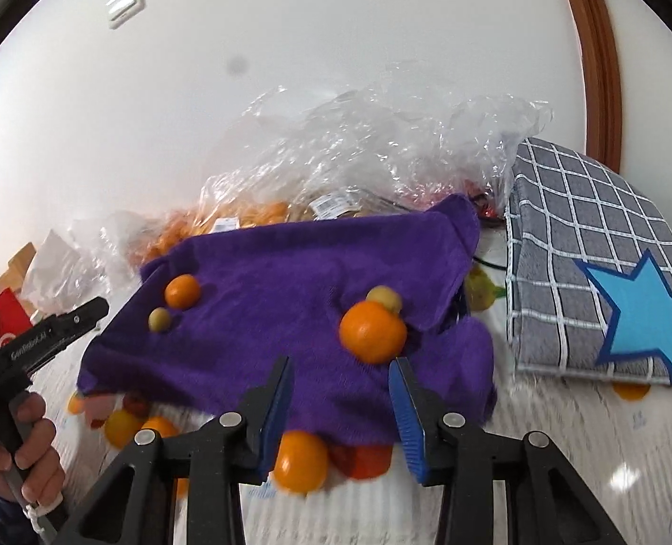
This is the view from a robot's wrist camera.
Question: In this image, which is closer: the point at (361, 487) or the purple towel near (296, 309)?
Answer: the point at (361, 487)

Question: What's the z-distance of the point at (560, 446) from the camera? I need it in mm.
Answer: 106 mm

Question: Which is nearest the camera out of the point at (367, 130) and the orange mandarin near (182, 290)?
Answer: the orange mandarin near (182, 290)

Question: depth of the small yellow-green fruit near (159, 319)
I need it in mm.
Answer: 254 mm

Question: Can you measure the purple towel near (296, 309) to the small yellow-green fruit near (159, 319)? I need it in mm.
Answer: 146 mm

Question: Please tell me the depth of the point at (344, 512) as seen from the camera. I need it in mm.
Answer: 114 mm

